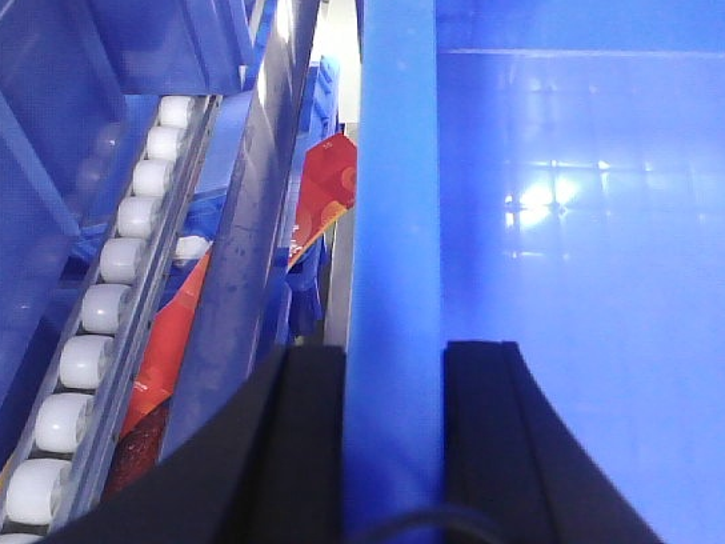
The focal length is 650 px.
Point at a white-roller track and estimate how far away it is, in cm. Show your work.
Pixel: (37, 480)
Endpoints: (10, 481), (59, 498)
Apparent size = √((59 − 10)² + (498 − 481)²) = 52 px
Real size ≈ 2.7 cm
Depth = focal length × real size / apparent size = 650 × 2.7 / 52 = 33.8 cm
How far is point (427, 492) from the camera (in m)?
0.09
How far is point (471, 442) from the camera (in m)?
0.09
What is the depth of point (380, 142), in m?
0.14
